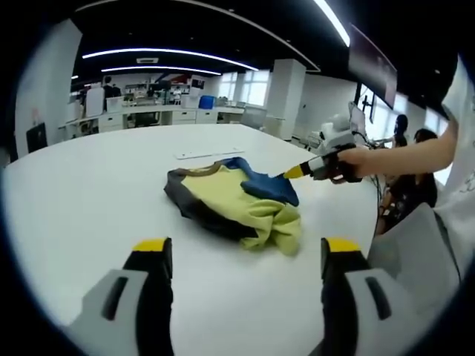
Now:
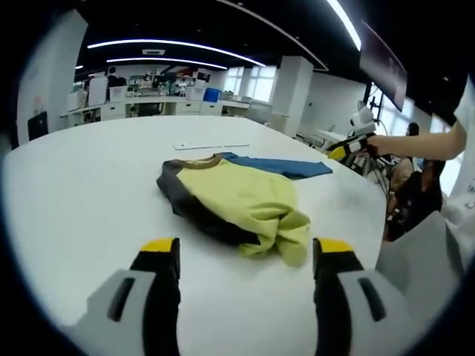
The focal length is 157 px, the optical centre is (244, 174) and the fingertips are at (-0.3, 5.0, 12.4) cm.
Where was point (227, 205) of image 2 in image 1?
[228, 206]
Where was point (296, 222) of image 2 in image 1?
[288, 217]
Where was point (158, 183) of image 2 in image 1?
[165, 191]
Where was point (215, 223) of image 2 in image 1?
[220, 222]
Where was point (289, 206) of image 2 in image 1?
[281, 204]
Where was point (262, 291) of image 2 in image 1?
[262, 277]
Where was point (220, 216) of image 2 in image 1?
[223, 215]
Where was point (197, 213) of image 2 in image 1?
[203, 214]
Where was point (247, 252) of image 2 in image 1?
[247, 245]
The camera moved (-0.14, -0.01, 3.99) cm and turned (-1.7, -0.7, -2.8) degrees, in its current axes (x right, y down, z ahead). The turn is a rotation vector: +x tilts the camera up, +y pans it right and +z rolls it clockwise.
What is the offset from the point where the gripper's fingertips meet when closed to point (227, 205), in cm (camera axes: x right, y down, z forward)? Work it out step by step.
In image 1: (228, 206)
Lens distortion: small
With the camera's turn undone = (228, 206) rotated by (1.7, 0.7, 2.8) degrees = (229, 200)
Disparity in y = 200 - 205 = -5 px, too small to triangulate
Depth ≈ 20.3 cm
Right of the camera = (x - centre x) * depth / focal length = (227 - 244) * 20.3 / 157 = -2.2 cm
Down from the camera = (y - centre y) * depth / focal length = (205 - 174) * 20.3 / 157 = 4.0 cm
From the fingertips = (right, down, depth) - fingertips = (-2.2, 4.0, 20.3) - (-0.3, 5.0, 12.4) = (-1.9, -1.0, 7.9) cm
If I closed now, would that point be between the fingertips? no
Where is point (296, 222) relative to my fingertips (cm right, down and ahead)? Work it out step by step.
In image 1: (288, 217)
Lens distortion: small
With the camera's turn undone = (288, 217) rotated by (1.7, 0.7, 2.8) degrees = (288, 214)
Disparity in x = 288 - 296 = -8 px, too small to triangulate
Depth ≈ 22.2 cm
Right of the camera ≈ 7.9 cm
Down from the camera ≈ 7.3 cm
From the fingertips = (right, down, depth) - fingertips = (7.9, 7.3, 22.2) - (-0.3, 5.0, 12.4) = (8.2, 2.3, 9.8) cm
If I closed now, would that point be between the fingertips? no
